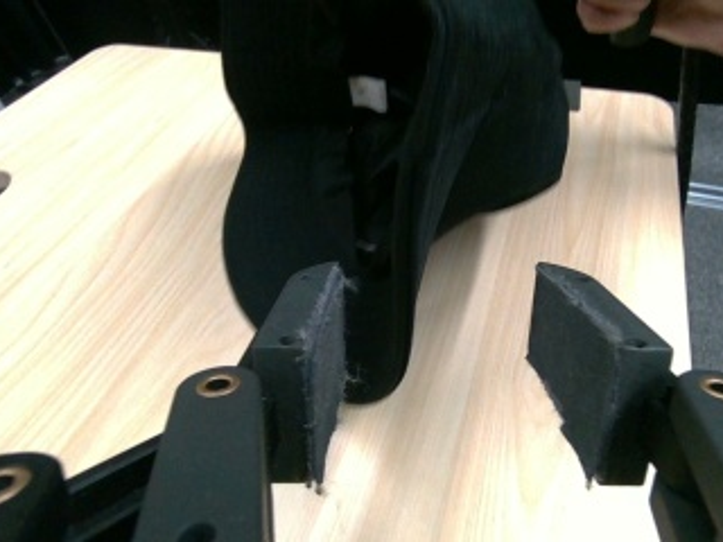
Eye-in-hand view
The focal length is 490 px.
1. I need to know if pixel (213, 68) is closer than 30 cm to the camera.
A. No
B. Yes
A
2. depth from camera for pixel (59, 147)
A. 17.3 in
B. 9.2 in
A
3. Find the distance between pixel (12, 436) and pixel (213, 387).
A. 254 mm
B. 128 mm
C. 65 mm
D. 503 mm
A
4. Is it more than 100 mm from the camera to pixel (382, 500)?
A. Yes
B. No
A
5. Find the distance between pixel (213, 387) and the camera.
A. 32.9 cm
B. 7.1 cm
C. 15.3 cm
B
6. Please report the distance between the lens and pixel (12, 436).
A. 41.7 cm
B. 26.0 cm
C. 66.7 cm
B
